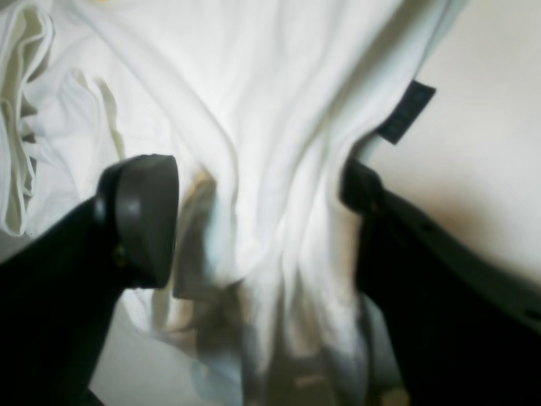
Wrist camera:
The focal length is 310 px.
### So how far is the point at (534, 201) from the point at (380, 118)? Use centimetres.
About 4 centimeters.

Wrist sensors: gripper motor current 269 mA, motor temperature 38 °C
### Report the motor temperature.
The motor temperature is 38 °C.

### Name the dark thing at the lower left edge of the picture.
A black gripper jaw

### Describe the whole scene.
A crumpled white cloth with a small black tag on its edge lies bunched up between two dark gripper jaws. The surface behind it is pale and plain, and the nearest parts of the picture are blurry.

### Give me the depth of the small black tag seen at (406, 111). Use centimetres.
About 9 centimeters.

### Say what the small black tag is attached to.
The white cloth

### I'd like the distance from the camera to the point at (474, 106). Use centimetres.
About 9 centimeters.

